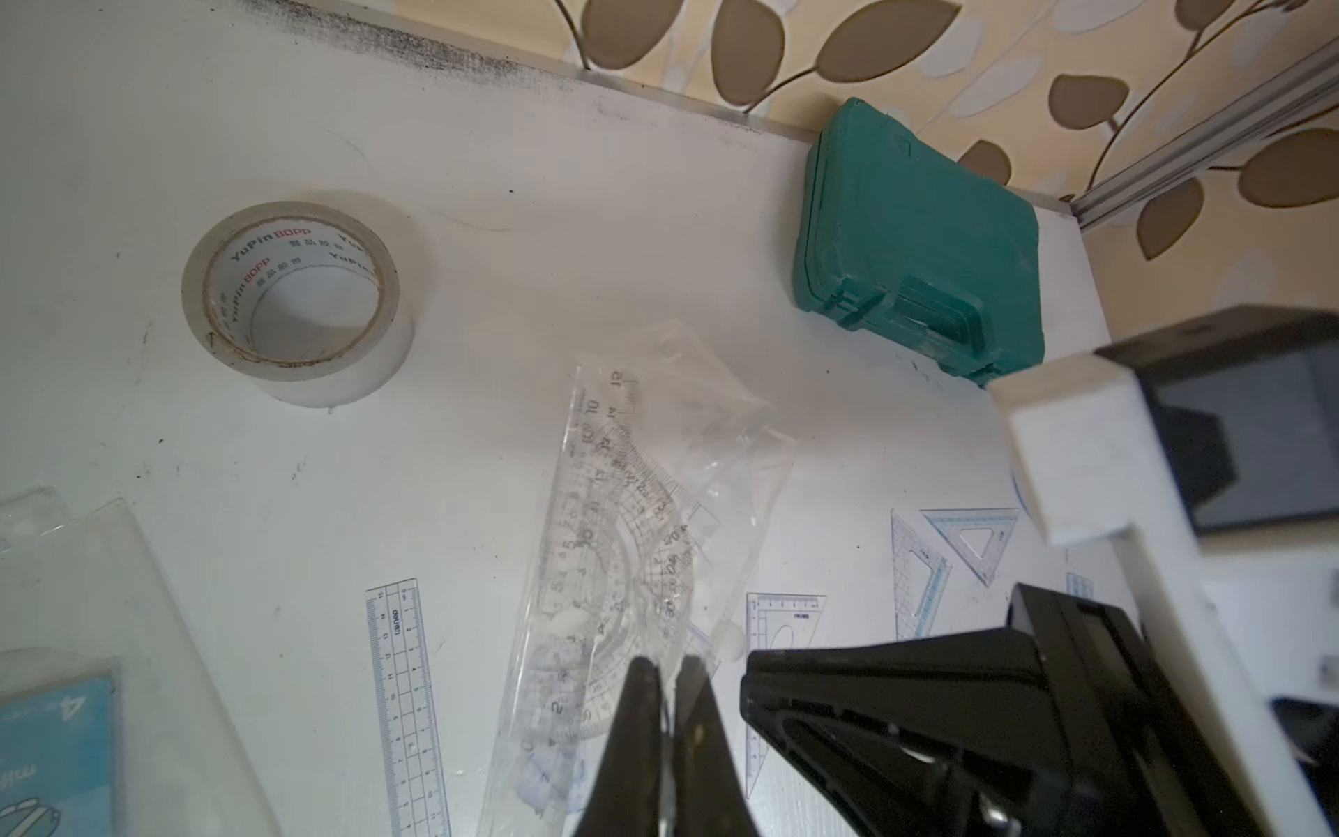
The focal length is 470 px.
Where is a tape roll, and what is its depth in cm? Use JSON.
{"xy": [290, 283], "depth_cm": 28.8}
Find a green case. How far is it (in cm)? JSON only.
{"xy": [918, 239], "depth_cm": 40.3}
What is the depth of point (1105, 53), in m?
0.441
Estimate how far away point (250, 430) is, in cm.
26.4
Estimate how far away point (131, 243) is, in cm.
26.8
